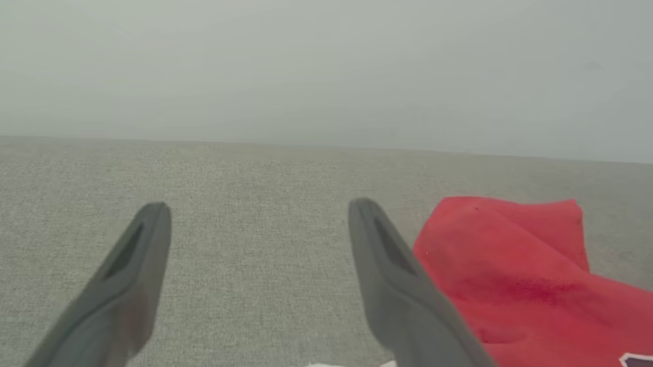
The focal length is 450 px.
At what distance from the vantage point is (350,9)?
0.578 metres

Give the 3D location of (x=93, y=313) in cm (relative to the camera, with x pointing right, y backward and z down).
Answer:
(-3.8, -6.8, 2.1)

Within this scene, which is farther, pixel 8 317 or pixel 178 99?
pixel 178 99

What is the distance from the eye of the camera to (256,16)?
0.559 metres

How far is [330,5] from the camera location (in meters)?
0.569

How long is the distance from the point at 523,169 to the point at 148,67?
18.43 inches

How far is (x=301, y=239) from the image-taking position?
1.071 feet

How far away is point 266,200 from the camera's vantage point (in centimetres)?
36.3

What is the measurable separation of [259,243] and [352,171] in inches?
5.84

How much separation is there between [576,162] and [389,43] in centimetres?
27.2

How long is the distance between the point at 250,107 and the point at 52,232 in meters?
0.371

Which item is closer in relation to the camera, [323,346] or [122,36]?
[323,346]

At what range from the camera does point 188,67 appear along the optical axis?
22.60 inches

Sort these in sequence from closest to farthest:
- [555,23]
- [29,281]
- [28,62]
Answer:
[29,281] < [28,62] < [555,23]

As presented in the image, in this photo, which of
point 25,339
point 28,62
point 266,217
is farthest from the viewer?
point 28,62

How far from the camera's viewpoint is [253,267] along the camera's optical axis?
0.962 feet

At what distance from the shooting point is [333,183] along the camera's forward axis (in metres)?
0.405

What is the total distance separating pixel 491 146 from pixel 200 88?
0.461 m

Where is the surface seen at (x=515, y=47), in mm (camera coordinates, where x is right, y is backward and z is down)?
(264, -653, -193)

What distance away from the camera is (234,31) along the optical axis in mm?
562

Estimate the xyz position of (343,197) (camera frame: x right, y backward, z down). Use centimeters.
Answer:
(1.3, -38.3, 1.2)
